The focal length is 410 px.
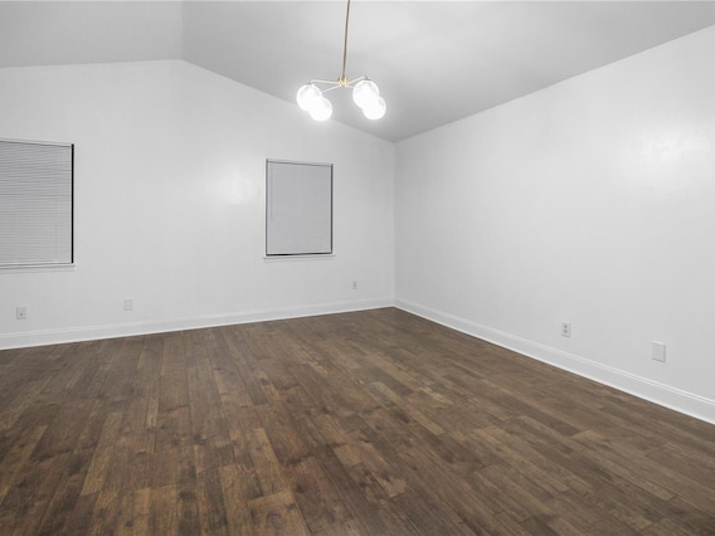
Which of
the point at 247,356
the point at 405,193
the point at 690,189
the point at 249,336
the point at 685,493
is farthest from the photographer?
the point at 405,193

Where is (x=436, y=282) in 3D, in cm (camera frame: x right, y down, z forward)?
(100, 18, 514)

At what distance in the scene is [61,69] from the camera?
415 centimetres

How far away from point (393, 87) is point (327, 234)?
6.98 ft

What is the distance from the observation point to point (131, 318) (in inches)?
180

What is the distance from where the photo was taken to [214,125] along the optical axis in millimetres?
4877

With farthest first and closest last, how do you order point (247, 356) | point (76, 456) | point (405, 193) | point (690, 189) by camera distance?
1. point (405, 193)
2. point (247, 356)
3. point (690, 189)
4. point (76, 456)

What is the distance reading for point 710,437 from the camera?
2299 millimetres

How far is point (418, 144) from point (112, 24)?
3.48 metres

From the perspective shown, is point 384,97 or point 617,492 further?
point 384,97

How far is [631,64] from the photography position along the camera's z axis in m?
2.85

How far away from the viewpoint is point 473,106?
4.17m

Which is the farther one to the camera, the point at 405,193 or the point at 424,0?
the point at 405,193

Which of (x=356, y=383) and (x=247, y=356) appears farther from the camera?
(x=247, y=356)

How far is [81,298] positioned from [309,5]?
3646 mm

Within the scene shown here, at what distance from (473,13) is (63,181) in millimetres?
4150

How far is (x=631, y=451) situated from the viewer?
2.15 meters

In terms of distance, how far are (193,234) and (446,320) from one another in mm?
3174

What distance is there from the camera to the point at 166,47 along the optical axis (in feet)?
13.9

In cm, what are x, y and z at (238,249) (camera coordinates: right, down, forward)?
(-146, -22, 507)

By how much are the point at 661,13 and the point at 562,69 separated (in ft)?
2.72

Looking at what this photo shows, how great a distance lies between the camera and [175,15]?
3.70 meters

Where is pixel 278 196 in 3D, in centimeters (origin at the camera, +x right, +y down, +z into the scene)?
(-101, -91, 527)
